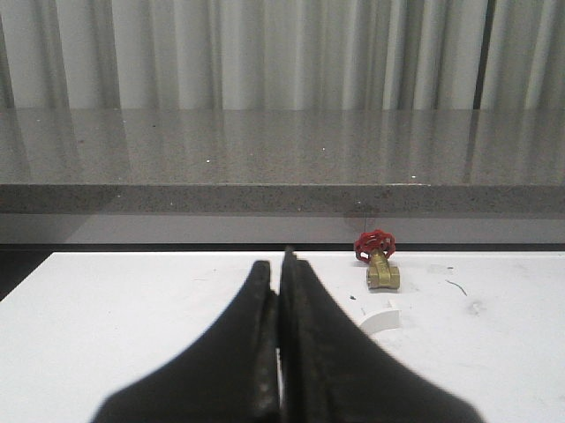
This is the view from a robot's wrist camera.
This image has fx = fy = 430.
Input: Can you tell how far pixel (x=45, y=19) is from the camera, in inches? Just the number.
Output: 43.2
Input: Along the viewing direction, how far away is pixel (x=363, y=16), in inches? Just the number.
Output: 42.9
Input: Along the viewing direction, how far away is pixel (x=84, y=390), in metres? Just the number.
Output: 0.350
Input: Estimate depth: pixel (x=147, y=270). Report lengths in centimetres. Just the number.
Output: 53.7
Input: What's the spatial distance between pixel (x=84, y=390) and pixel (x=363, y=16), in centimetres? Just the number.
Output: 101.9
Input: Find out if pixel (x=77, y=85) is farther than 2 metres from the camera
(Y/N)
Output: N.
